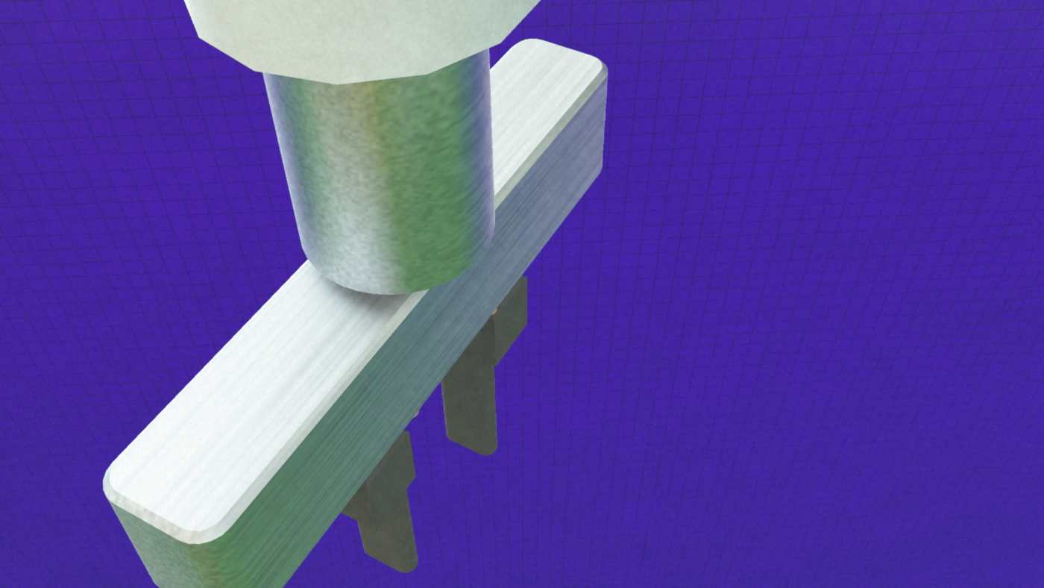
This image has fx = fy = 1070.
Give the 3D distance separating point x=206, y=302 and point x=525, y=97. In mm, please. Format: JSON
=> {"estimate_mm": 385}
the depth at point x=206, y=302? In mm, please. Format: JSON
=> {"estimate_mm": 590}
Depth check: which is nearer the camera, point x=406, y=383 or point x=134, y=486? Format: JSON
=> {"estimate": "point x=134, y=486"}
How far off is point x=425, y=274 from whoever took this picture? In mm, please. Format: JSON
=> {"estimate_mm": 203}
Please report the distance between the lens and point x=525, y=97. In mm, please. Format: JSON
=> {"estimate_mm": 252}
Please determine whether point x=311, y=565 is closer to the camera than point x=335, y=239. Format: JSON
=> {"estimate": false}
